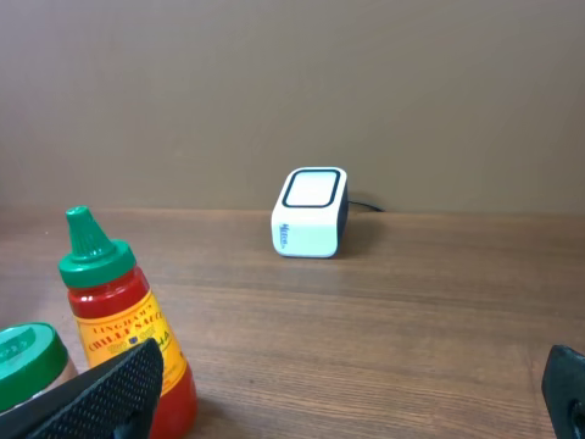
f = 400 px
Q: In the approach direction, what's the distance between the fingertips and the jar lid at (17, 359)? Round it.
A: ~5 in
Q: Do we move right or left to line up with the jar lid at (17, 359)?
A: Left
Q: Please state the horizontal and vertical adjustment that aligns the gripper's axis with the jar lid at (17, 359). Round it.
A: 9 in left, 5 in down
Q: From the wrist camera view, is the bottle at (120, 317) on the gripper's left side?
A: Yes
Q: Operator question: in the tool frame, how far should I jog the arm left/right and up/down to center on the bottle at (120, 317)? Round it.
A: 6 in left, 3 in down
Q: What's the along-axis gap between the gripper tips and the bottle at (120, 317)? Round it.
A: ~5 in
